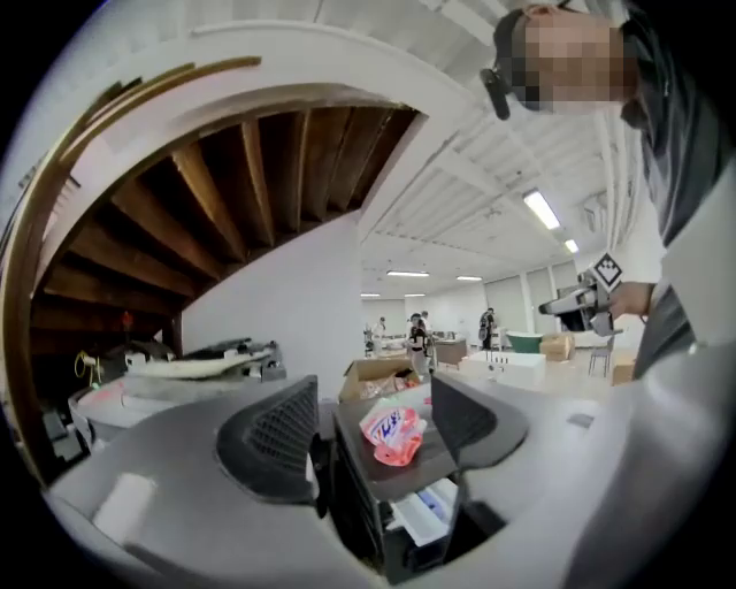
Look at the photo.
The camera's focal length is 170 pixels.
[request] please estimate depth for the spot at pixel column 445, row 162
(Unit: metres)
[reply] 1.15
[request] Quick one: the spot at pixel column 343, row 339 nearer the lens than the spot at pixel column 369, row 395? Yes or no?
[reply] no
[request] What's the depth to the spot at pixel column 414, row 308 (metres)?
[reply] 7.15
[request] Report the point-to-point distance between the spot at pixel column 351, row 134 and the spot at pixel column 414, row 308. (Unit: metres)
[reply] 6.78
